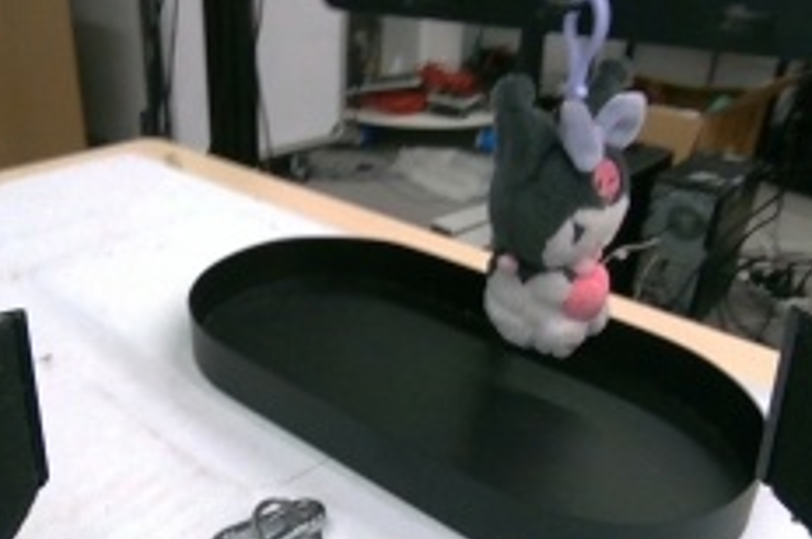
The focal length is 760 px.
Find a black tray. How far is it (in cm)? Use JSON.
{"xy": [579, 456], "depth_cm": 34.0}
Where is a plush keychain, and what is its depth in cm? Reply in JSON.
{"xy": [558, 190], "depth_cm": 31.7}
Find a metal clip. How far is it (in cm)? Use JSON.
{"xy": [285, 526], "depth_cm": 29.3}
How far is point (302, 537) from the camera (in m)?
0.292
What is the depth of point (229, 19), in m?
1.439
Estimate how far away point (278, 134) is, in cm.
258.5
